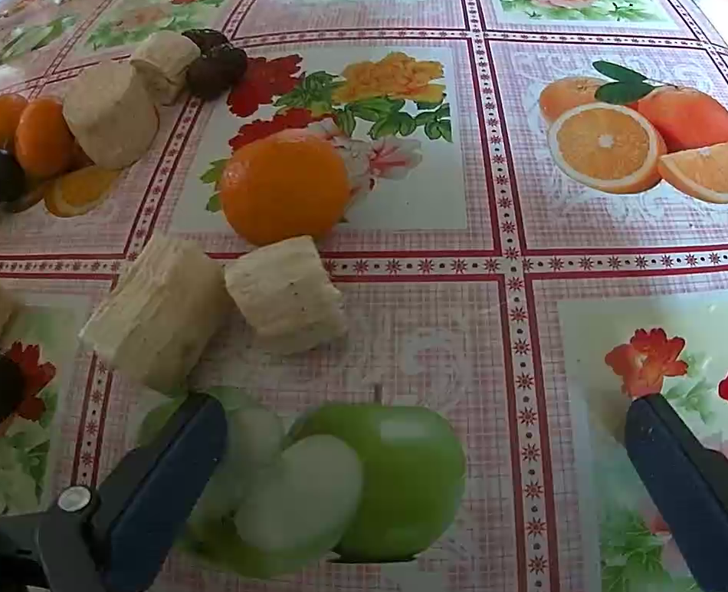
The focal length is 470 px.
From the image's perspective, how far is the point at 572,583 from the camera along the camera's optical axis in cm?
8.8

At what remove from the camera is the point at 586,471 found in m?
0.100

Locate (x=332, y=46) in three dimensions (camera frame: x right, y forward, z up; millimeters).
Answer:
(-16, 189, 110)

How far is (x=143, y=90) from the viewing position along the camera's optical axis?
0.157m

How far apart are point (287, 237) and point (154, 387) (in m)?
0.054

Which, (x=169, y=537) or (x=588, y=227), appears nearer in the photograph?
(x=169, y=537)

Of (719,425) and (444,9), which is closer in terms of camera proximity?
(719,425)

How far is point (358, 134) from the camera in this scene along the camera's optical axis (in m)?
0.161

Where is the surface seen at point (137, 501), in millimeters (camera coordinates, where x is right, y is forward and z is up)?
(-41, 72, -37)

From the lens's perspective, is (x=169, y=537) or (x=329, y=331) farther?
(x=329, y=331)

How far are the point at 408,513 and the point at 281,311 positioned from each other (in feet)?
0.181

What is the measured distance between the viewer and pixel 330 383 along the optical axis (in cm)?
12.0

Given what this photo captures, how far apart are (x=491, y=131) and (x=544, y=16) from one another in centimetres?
9.6

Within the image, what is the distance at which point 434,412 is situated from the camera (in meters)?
0.114

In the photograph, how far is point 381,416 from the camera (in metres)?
0.115

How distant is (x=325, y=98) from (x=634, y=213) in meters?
0.121

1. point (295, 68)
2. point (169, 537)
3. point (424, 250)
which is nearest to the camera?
point (169, 537)

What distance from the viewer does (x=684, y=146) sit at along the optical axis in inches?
5.52

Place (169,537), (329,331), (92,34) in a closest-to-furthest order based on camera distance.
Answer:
(169,537) → (329,331) → (92,34)

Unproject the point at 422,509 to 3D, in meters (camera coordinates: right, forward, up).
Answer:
(0.013, 0.102, -0.050)

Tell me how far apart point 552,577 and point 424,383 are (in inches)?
2.31

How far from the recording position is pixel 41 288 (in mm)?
143

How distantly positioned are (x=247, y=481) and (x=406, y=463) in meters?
0.040
